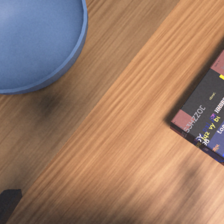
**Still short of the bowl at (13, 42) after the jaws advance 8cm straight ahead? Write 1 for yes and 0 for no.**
1

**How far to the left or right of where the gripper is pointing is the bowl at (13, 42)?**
left 12.9cm

